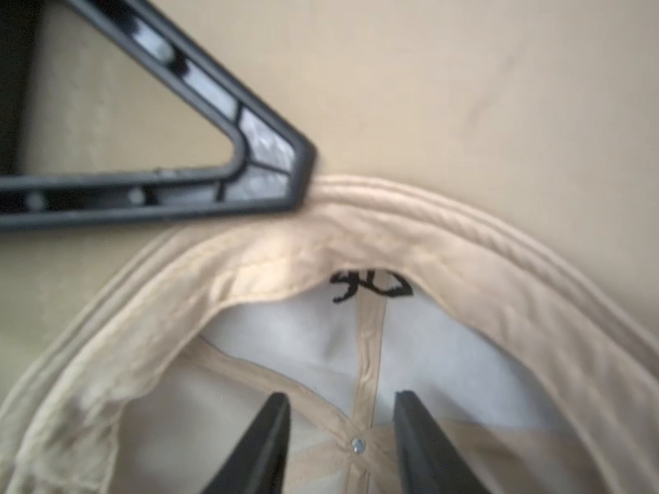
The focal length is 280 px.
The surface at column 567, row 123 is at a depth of 6.5cm.
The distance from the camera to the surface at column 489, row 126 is 6.6cm.
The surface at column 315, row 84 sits 6.5cm from the camera.
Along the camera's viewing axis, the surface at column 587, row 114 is 6.5cm out.
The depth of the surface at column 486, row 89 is 6.5cm.
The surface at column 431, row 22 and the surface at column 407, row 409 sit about 9.5cm from each other.
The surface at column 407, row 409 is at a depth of 8.3cm.
